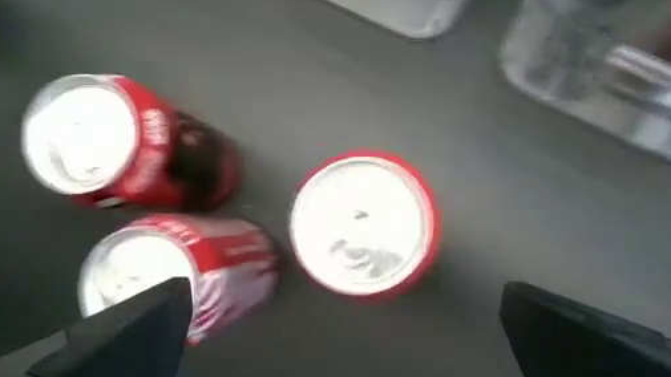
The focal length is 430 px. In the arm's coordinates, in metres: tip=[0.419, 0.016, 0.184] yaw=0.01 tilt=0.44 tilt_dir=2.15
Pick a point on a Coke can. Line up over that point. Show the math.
Coke can: at (117, 150)
Where the gripper would land: (376, 265)
Gap right in the image ≈ -0.116 m
Gap up in the image ≈ 0.050 m
Image right, in the arm's axes = (cos(yaw), sin(yaw)) = (cos(0.01), sin(0.01)) = (1.000, 0.010)
Image up, in the arm's axes = (-sin(yaw), cos(yaw)) = (-0.010, 1.000)
Move = gap right × image right + gap up × image up = -0.116 × (1.000, 0.010) + 0.050 × (-0.010, 1.000) = (-0.117, 0.049) m
Goal = tip + move = (0.419, 0.016) + (-0.117, 0.049) = (0.302, 0.065) m
Length of the move = √((-0.117)² + 0.049²) = 0.127 m
Lined up to begin with (within 0.02 m)? 0.127 ≥ 0.02, so no
